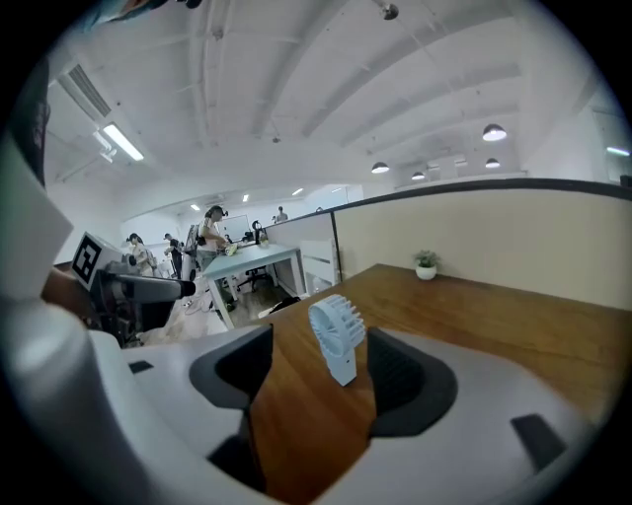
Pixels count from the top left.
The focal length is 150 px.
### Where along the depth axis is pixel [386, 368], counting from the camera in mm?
Approximately 64 mm.

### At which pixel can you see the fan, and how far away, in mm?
[338, 339], 146 mm

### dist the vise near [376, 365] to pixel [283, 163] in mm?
I don't see any vise in this image.

